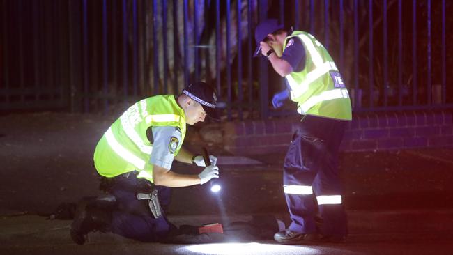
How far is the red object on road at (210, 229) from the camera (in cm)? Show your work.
Endpoints: (198, 228), (223, 228)
Real size ~ 17.6 cm
Size in pixels = 223 - 198 = 25 px
Focal length ~ 1810 px
Depth = focal length * real size / size in pixels = 1810 * 17.6 / 25 = 1274.2 cm
